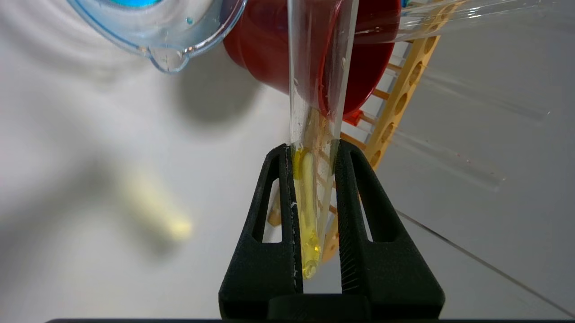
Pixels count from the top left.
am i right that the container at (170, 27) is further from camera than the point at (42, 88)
Yes

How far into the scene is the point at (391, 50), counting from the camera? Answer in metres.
0.193 metres or so.

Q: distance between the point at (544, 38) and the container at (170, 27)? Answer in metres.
That's roughly 0.442 metres.

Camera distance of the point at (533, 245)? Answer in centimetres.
38.7 centimetres or so.

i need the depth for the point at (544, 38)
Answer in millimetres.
The depth is 364 millimetres.

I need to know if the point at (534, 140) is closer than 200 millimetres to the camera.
No

